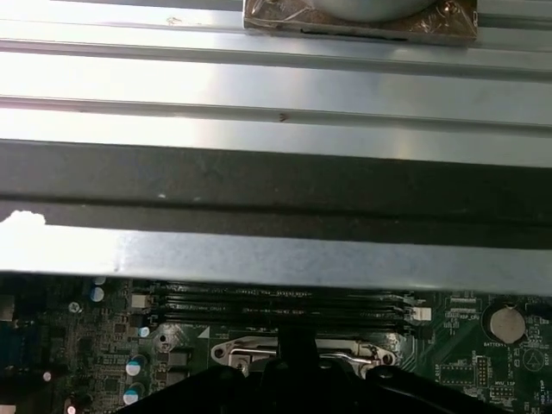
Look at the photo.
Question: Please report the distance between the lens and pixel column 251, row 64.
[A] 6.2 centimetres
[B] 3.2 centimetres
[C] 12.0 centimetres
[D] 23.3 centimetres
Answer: D

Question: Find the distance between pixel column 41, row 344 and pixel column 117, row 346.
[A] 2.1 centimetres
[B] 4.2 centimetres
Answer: B

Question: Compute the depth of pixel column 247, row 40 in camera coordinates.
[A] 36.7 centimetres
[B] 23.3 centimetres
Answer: B

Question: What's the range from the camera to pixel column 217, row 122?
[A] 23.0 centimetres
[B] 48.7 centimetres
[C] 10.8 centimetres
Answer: A

